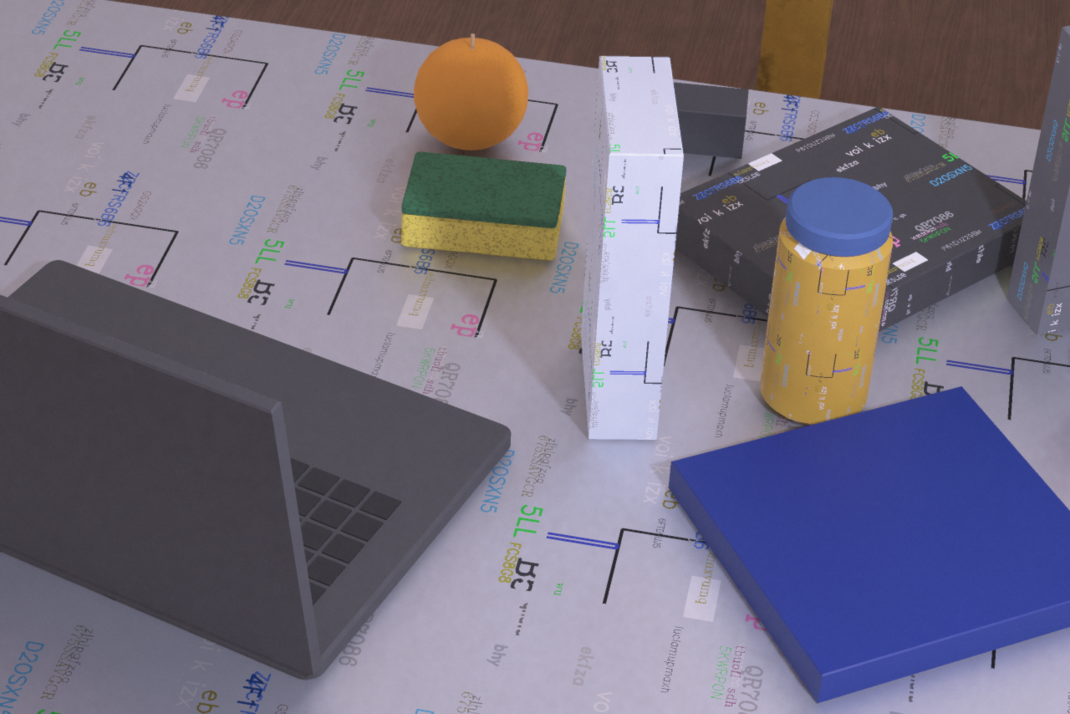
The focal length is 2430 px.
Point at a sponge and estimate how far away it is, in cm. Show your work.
Pixel: (483, 206)
Endpoints: (404, 198), (562, 213)
Apparent size = sqrt((562 - 404)^2 + (213 - 198)^2) = 159 px
Real size ≈ 9.6 cm
Distance from the camera = focal length * real size / apparent size = 2430 * 9.6 / 159 = 146.7 cm
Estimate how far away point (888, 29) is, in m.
3.409
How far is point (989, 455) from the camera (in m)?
1.320
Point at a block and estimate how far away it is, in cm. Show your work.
Pixel: (711, 119)
Endpoints: (704, 155), (711, 86)
Apparent size = sqrt((711 - 704)^2 + (155 - 86)^2) = 69 px
Real size ≈ 4.5 cm
Distance from the camera = focal length * real size / apparent size = 2430 * 4.5 / 69 = 158.5 cm
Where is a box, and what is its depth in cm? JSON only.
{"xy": [881, 151], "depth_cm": 152.9}
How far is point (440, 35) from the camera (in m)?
3.348
